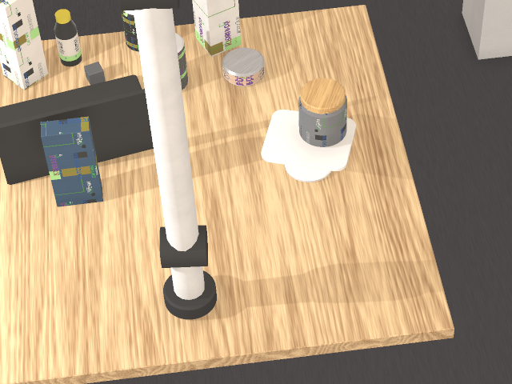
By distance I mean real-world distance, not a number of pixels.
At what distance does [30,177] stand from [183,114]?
646mm

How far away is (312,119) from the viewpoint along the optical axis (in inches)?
92.66

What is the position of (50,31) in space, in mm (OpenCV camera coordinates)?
(-609, -476, 3890)

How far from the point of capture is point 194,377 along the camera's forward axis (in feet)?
10.032

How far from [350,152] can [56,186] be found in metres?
0.559

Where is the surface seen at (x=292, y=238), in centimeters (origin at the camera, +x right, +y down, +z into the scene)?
(6.6, 8.3, 236.1)

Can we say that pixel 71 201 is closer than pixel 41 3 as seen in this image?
Yes

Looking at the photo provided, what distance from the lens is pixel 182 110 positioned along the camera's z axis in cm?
190.9

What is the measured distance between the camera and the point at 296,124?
2450mm

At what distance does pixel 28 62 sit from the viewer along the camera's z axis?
2.611 metres

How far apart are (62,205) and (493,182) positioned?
1396 millimetres

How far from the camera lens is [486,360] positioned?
3057 millimetres

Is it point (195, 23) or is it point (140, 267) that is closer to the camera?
point (140, 267)

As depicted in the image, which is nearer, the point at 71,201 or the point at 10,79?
the point at 71,201

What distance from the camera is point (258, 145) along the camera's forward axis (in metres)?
2.518

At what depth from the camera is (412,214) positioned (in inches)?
93.94

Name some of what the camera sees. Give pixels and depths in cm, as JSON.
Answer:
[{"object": "can", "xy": [243, 66], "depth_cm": 261.5}, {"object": "bottle", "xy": [67, 38], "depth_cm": 263.1}]

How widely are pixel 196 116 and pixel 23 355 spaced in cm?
62.3
